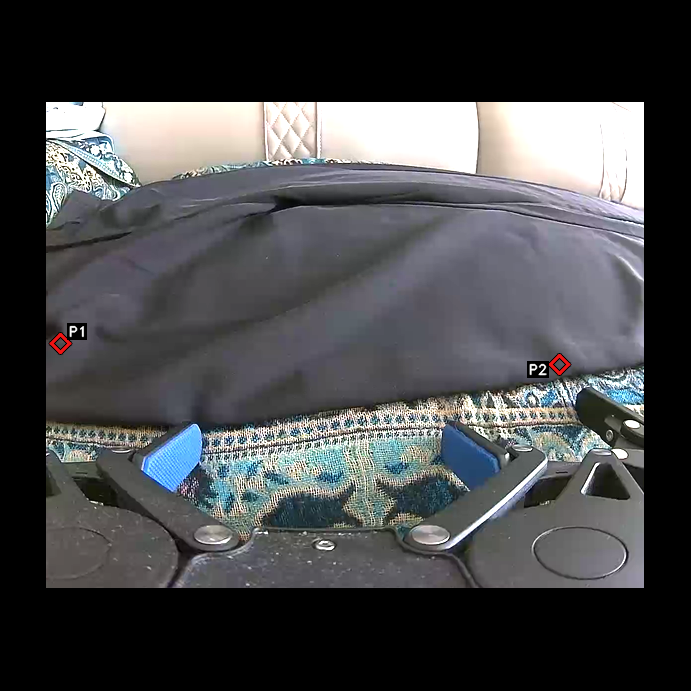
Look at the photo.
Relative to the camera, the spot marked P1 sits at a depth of 15.2 cm.
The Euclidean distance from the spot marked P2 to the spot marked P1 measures 26.6 cm.
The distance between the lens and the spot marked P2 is 17.6 cm.
